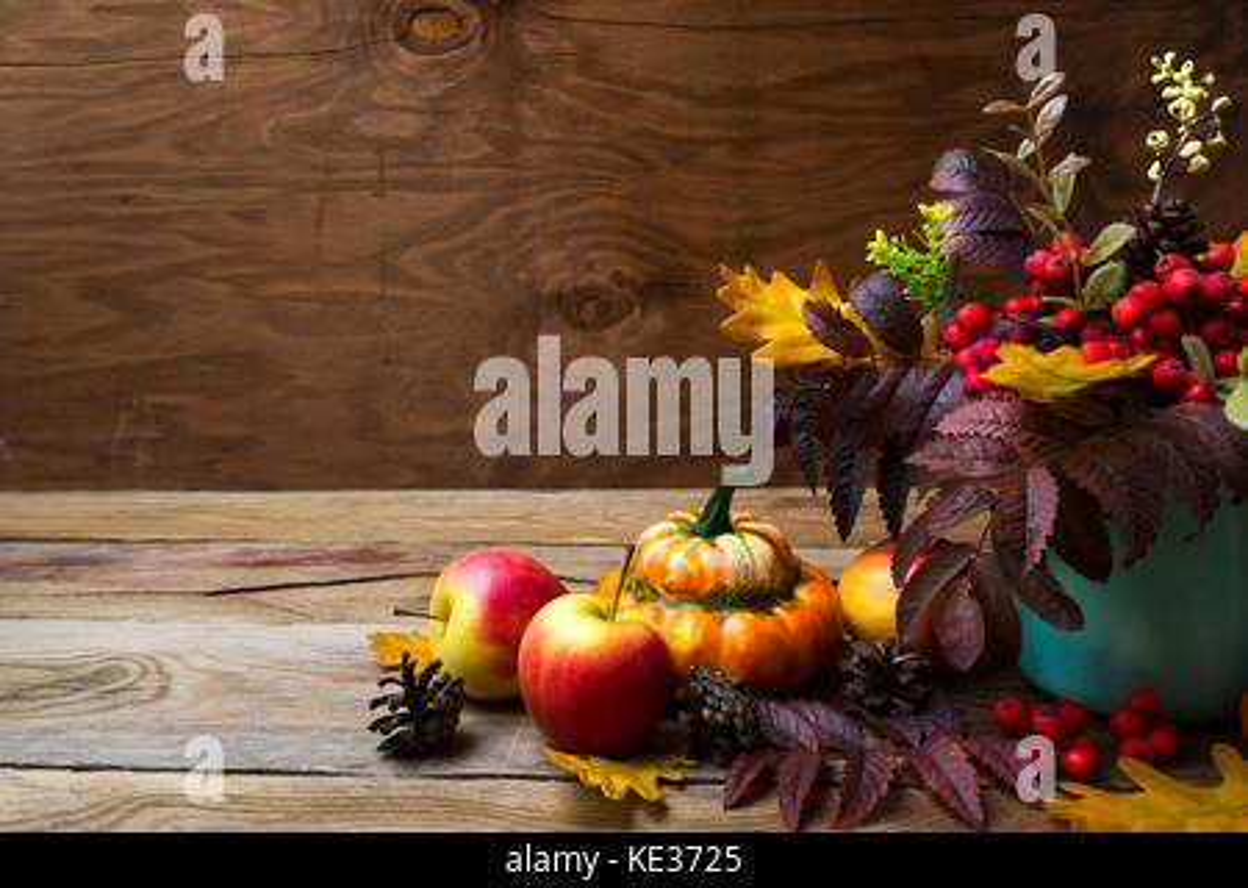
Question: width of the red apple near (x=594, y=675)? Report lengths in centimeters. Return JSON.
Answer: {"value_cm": 7.0}

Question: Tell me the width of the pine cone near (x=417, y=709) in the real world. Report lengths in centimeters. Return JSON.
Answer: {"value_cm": 4.1}

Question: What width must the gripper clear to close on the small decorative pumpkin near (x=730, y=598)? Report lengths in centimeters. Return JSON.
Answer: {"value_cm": 10.8}

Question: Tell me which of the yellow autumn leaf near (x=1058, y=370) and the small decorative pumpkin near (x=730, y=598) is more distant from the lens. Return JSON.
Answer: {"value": "small decorative pumpkin"}

